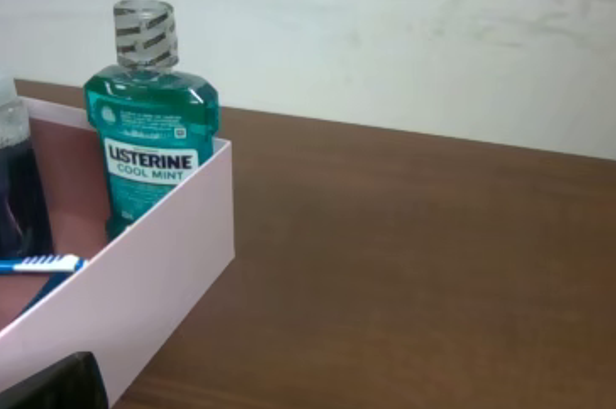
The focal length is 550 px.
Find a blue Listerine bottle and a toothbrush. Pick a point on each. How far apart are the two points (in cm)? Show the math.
Blue Listerine bottle: pixel (154, 105), depth ≈ 31.0 cm
Toothbrush: pixel (48, 264), depth ≈ 34.5 cm
Offset across the image ≈ 12.6 cm
Depth offset = 34.5 − 31.0 = 3.5 cm
Straight-line distance = √(offset across the image² + depth offset²) = √(12.6² + 3.5²) = 13.1 cm
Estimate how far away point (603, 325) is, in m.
0.367
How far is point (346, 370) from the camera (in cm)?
31.2
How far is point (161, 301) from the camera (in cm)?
30.4
